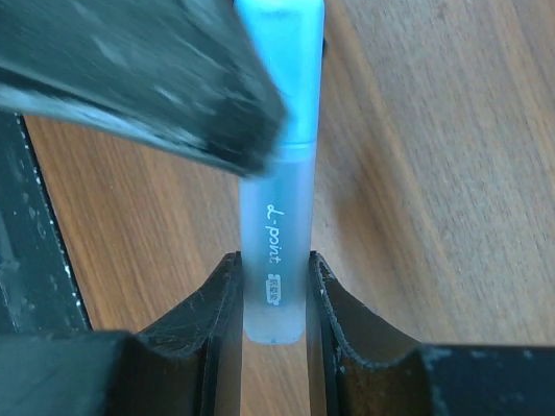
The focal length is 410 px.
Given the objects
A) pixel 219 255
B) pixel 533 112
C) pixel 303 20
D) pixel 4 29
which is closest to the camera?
pixel 4 29

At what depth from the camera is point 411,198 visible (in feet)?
0.742

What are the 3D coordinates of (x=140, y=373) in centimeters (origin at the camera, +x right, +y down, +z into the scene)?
(-1.5, 1.8, 4.5)

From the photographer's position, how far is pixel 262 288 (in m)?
0.137

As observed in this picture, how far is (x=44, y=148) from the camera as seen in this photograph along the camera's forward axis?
0.954 ft

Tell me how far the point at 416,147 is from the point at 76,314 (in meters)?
0.257

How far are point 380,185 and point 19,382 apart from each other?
214mm

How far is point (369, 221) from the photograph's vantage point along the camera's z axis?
0.234 metres

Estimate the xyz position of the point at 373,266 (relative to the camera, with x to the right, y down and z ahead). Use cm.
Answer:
(5.5, 3.4, 23.5)

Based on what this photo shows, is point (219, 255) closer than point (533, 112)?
No

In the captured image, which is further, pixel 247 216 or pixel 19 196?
pixel 19 196

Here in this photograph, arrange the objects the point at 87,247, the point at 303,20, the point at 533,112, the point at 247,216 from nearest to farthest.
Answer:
1. the point at 303,20
2. the point at 247,216
3. the point at 533,112
4. the point at 87,247

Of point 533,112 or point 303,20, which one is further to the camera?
point 533,112

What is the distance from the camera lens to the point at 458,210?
0.220 metres

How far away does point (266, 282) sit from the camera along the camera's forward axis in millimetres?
136

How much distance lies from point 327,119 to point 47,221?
21.1 centimetres

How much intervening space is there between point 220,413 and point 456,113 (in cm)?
19.4

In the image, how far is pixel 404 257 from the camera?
0.754ft

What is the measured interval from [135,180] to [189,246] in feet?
0.189

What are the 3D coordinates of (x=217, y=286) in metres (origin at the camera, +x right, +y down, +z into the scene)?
(-0.016, 0.021, 0.109)

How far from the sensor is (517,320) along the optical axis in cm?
21.6

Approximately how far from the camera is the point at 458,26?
212mm
